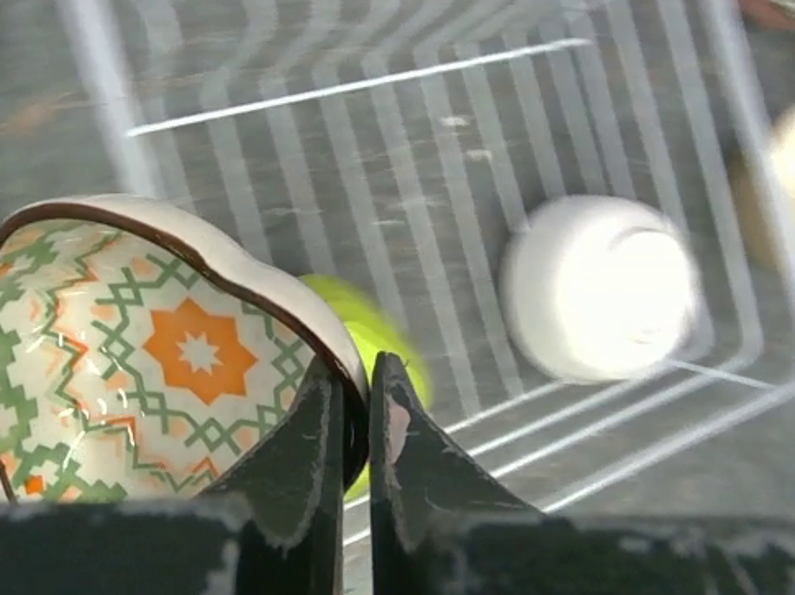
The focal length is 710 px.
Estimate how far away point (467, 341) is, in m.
0.415
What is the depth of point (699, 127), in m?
0.488
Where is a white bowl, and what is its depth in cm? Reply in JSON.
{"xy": [600, 279], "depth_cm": 36.1}
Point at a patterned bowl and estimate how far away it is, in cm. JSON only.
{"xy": [118, 349], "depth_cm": 16.7}
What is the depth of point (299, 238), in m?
0.384
